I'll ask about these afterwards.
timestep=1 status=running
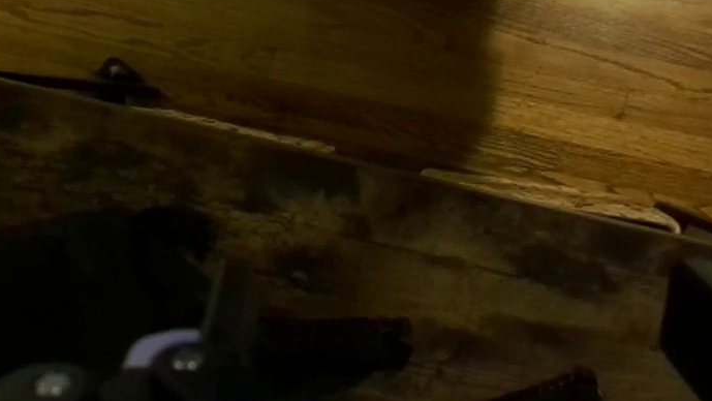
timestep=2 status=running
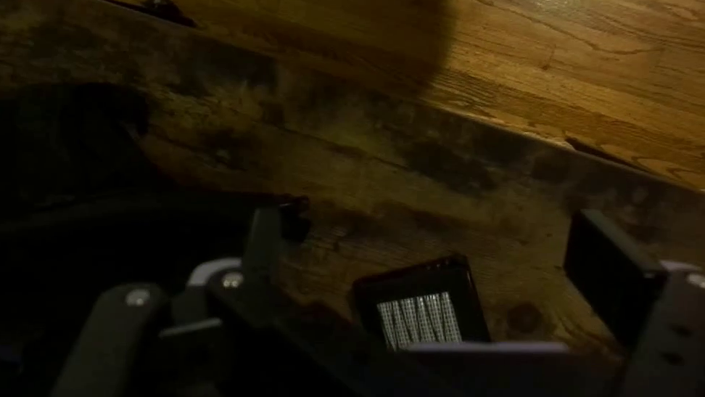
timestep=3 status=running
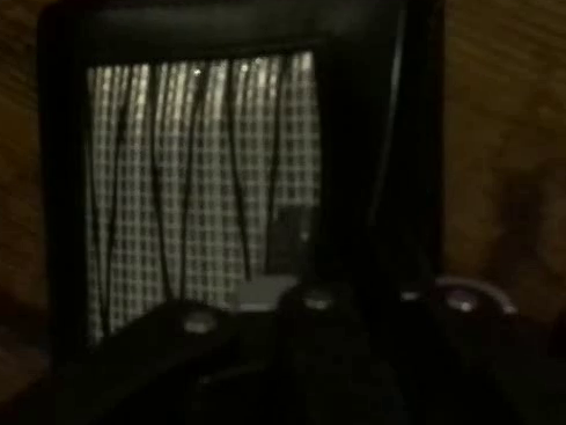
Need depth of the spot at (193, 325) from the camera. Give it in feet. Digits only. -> 0.4
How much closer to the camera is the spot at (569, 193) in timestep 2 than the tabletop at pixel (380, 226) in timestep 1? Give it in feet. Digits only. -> 0.4
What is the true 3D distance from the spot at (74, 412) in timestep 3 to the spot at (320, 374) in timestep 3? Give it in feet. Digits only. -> 0.1
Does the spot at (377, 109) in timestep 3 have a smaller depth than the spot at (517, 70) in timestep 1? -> yep
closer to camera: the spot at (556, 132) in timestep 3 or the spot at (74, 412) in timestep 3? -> spot at (74, 412) in timestep 3
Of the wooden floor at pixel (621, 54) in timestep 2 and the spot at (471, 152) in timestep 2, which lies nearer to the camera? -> spot at (471, 152) in timestep 2
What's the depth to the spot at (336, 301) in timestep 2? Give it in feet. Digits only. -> 1.5
